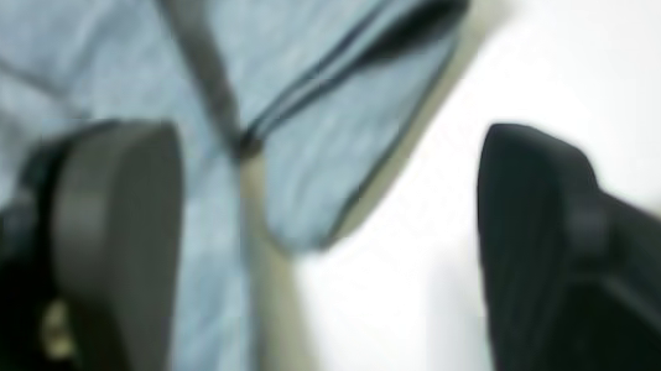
3D dist the shirt sleeve at (321, 47) to the surface at (272, 173) (cm): 3.8
sensor-to-surface at (265, 181) distance (cm): 19.8
the surface at (265, 181) to the surface at (202, 356) dist (cm): 5.6
